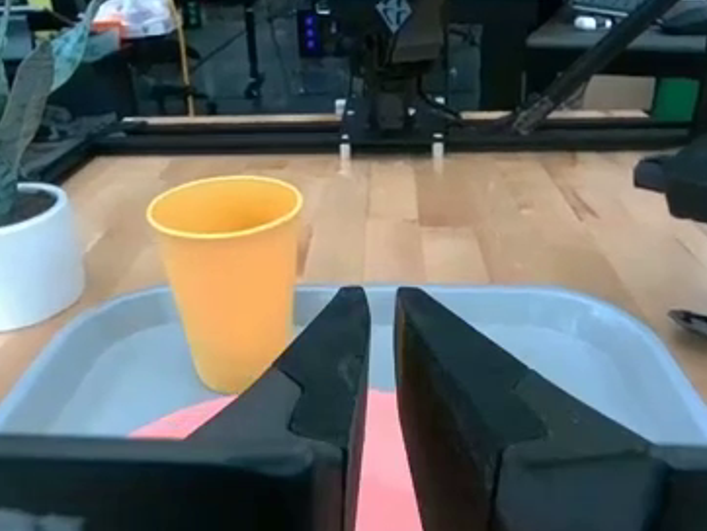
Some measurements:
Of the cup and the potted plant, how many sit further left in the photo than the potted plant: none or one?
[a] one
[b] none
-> b
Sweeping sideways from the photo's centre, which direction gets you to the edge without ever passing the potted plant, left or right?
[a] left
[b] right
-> b
